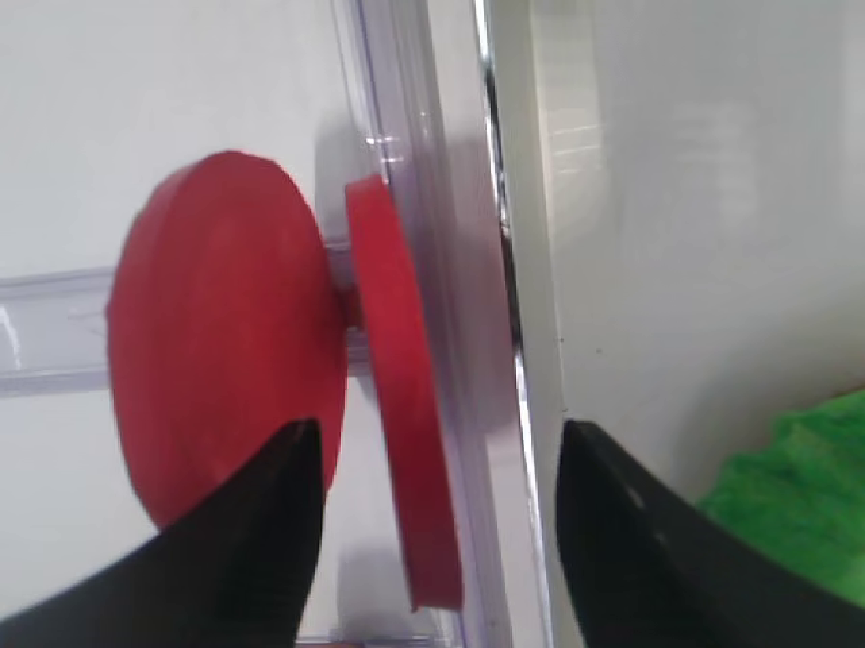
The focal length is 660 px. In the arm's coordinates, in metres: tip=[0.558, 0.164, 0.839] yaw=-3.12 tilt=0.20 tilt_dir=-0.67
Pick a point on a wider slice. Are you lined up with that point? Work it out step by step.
Wider slice: pixel (223, 365)
Where the gripper would land: (440, 447)
Offset right in the picture: about -0.036 m
Offset up in the picture: about 0.018 m
Picture right, in the arm's axes = (cos(yaw), sin(yaw)) = (cos(-3.12), sin(-3.12)) = (-1.000, -0.022)
Picture up, in the arm's axes = (-sin(yaw), cos(yaw)) = (0.022, -1.000)
Move = offset right * picture right + offset up * picture up = -0.036 * (-1.000, -0.022) + 0.018 * (0.022, -1.000) = (0.036, -0.017) m
Goal = tip + move = (0.558, 0.164) + (0.036, -0.017) = (0.594, 0.147) m
Length of the move = sqrt(0.036^2 + (-0.017)^2) = 0.040 m
Lined up (within 0.02 m)? 0.040 >= 0.02, so no
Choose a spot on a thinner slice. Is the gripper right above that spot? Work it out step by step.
Thinner slice: pixel (399, 405)
Where the gripper would land: (440, 447)
Offset right in the picture: about -0.003 m
Offset up in the picture: about 0.018 m
Picture right, in the arm's axes = (cos(yaw), sin(yaw)) = (cos(-3.12), sin(-3.12)) = (-1.000, -0.022)
Picture up, in the arm's axes = (-sin(yaw), cos(yaw)) = (0.022, -1.000)
Move = offset right * picture right + offset up * picture up = -0.003 * (-1.000, -0.022) + 0.018 * (0.022, -1.000) = (0.003, -0.018) m
Goal = tip + move = (0.558, 0.164) + (0.003, -0.018) = (0.561, 0.146) m
Length of the move = sqrt(0.003^2 + (-0.018)^2) = 0.018 m
Lined up (within 0.02 m)? 0.018 < 0.02, so yes
